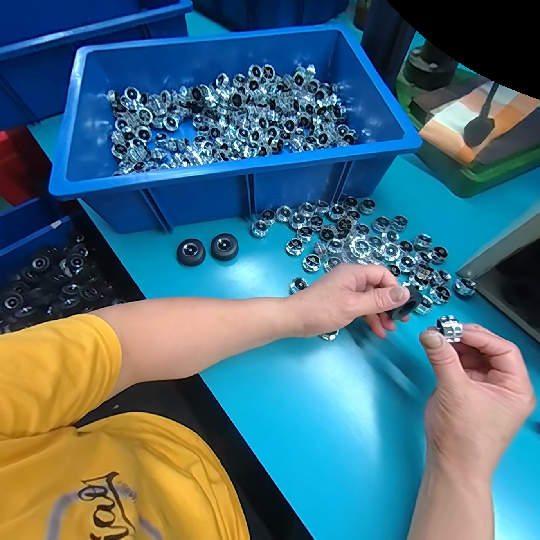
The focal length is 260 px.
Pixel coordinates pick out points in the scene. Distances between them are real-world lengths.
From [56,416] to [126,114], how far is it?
1.546 ft

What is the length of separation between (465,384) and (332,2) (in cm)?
93.2

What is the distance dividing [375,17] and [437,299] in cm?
45.7

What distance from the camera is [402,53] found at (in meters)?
0.455

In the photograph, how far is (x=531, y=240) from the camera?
10.83 inches

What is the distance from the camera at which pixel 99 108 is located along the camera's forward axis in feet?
1.541

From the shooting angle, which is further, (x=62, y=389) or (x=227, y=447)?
(x=227, y=447)

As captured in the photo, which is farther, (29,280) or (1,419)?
(29,280)

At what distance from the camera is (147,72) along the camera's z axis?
19.67 inches

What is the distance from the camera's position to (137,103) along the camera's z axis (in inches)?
18.52

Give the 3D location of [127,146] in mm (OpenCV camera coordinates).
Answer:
(-245, -213, 450)

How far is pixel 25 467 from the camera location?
6.54 inches

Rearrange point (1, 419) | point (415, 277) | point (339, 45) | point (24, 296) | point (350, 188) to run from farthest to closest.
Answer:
point (24, 296)
point (339, 45)
point (350, 188)
point (415, 277)
point (1, 419)

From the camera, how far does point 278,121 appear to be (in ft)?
1.574

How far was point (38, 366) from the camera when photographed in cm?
19.9

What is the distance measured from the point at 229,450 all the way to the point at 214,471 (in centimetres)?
12.0

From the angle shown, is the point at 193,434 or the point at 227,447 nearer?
the point at 193,434

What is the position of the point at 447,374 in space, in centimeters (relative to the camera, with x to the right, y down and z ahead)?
(15.4, 9.1, 22.8)

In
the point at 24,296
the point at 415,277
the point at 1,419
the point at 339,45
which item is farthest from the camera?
the point at 24,296

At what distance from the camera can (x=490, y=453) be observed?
0.204 meters

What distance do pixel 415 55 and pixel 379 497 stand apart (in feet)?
2.373

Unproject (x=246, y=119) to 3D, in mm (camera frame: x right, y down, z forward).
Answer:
(-41, -262, 458)

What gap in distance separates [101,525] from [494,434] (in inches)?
11.75
